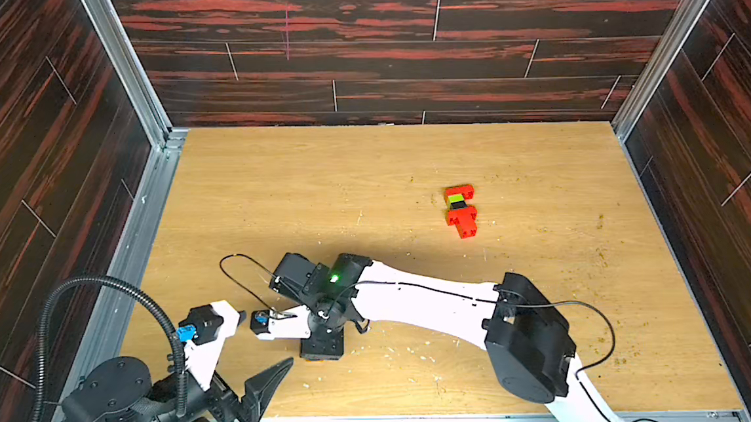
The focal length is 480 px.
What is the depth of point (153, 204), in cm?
111.6
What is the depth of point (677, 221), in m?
1.04
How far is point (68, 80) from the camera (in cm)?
89.1
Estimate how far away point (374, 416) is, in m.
0.82
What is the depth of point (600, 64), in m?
1.10
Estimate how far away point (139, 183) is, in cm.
118.2
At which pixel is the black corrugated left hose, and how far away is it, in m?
(135, 297), 0.477 m
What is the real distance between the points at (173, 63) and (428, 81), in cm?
58.7
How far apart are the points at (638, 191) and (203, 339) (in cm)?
104.0
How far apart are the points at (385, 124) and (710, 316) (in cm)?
81.4
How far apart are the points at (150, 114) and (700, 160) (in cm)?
122.7
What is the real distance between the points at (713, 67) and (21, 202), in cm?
126.0
